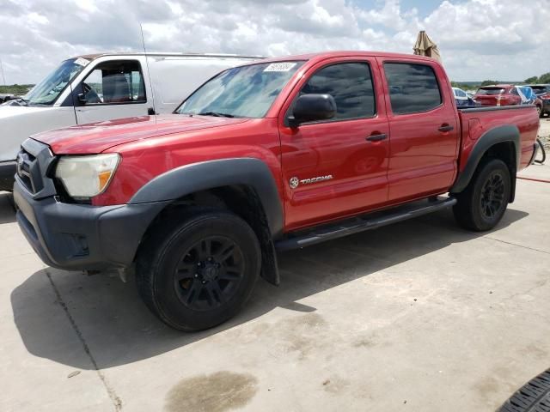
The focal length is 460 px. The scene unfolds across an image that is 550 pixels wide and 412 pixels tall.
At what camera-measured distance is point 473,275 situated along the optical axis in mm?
3818

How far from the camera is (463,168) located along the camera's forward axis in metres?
4.51

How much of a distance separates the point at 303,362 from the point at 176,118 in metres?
2.02

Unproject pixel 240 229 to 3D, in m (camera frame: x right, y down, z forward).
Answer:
(-0.23, 0.15, 3.01)

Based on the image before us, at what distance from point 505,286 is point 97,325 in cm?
305

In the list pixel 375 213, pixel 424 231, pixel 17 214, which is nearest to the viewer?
pixel 17 214

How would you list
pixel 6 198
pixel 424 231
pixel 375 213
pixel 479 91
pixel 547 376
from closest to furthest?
pixel 547 376, pixel 375 213, pixel 424 231, pixel 6 198, pixel 479 91

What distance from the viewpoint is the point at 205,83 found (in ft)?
14.3

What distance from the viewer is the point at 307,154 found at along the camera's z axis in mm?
3295

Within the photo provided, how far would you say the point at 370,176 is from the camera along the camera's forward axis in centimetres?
374

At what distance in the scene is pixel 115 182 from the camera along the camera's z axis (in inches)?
102

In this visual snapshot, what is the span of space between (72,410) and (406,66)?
3.66 m

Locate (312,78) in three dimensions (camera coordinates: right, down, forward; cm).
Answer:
(28, -95, 345)

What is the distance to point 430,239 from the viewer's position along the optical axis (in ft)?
15.8

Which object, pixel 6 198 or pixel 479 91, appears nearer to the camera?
pixel 6 198

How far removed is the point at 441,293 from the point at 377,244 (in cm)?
120

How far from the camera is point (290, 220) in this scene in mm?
3336

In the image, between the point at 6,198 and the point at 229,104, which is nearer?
the point at 229,104

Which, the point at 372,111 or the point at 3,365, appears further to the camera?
the point at 372,111

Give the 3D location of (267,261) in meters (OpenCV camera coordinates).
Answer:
(-0.05, 0.39, 3.27)

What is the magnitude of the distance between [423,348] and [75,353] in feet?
6.94

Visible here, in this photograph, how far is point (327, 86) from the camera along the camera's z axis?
356 centimetres

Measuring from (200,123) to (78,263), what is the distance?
1.20m
